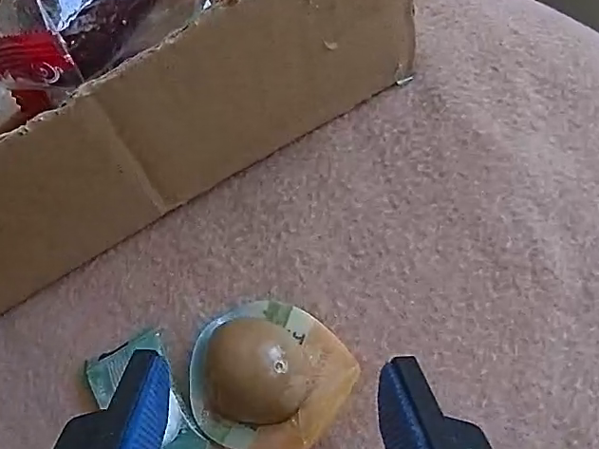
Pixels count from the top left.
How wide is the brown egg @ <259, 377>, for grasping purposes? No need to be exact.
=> That'd be about 0.03 metres.
